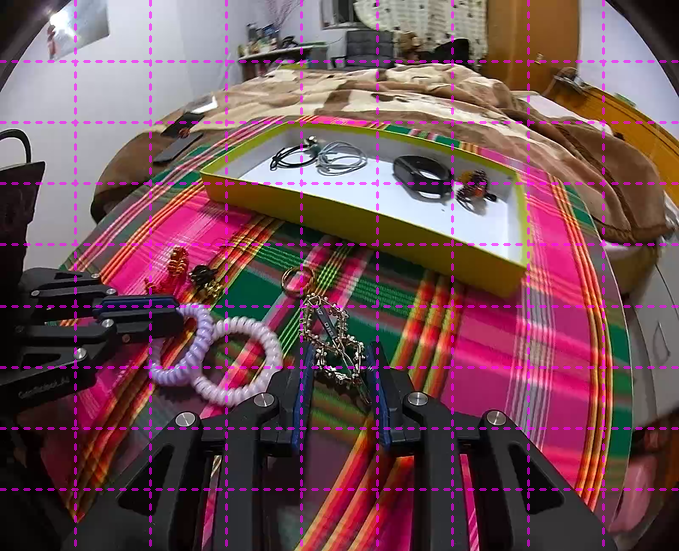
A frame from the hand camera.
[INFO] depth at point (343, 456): 102 millimeters.
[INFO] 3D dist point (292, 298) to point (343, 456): 96 millimeters.
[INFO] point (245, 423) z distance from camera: 67 millimeters.
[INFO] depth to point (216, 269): 165 millimeters.
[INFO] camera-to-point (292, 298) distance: 158 millimeters.
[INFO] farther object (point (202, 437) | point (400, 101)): Point (400, 101).
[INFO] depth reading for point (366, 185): 230 millimeters.
